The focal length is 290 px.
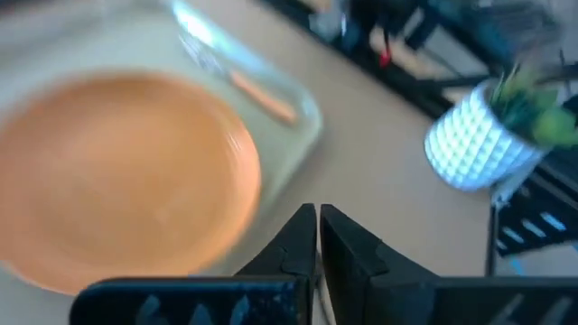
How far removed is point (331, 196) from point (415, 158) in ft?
0.643

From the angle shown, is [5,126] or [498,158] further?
[498,158]

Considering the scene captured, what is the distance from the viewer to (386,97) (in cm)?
55.6

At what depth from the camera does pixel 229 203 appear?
0.318m

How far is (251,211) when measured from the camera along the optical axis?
311mm

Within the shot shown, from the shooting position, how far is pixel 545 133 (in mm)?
389

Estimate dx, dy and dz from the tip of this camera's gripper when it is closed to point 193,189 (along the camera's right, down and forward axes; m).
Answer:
(-0.118, 0.007, 0.211)

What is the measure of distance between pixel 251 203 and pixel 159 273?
0.354 ft

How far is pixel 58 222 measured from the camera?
0.259m

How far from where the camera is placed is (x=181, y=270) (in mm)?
259

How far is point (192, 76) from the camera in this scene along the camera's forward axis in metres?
0.409

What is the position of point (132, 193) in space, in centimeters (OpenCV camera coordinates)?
(-16.2, 2.9, 29.6)

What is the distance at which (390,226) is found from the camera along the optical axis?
0.408 meters

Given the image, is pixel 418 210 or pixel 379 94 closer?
pixel 418 210

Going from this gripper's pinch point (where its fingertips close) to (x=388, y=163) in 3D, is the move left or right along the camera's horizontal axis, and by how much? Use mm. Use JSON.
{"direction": "right", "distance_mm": 145}

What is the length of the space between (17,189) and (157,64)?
0.719ft

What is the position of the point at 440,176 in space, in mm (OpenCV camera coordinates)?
(250, 19, 491)

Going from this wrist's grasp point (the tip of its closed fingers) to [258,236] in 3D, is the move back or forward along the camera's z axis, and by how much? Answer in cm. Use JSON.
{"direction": "forward", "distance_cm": 22.1}

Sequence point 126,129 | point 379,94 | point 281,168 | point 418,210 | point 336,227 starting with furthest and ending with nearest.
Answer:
1. point 379,94
2. point 418,210
3. point 281,168
4. point 126,129
5. point 336,227

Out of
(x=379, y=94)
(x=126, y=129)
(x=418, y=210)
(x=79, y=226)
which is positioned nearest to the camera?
(x=79, y=226)

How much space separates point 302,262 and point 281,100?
40.5 cm

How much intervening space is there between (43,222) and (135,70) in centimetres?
18.9

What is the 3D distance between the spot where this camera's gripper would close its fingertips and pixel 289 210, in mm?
255

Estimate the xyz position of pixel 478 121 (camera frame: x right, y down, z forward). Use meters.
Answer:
(0.269, -0.064, 0.418)

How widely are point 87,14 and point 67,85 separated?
5.57 inches

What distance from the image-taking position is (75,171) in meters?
0.287

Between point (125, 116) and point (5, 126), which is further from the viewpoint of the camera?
point (125, 116)
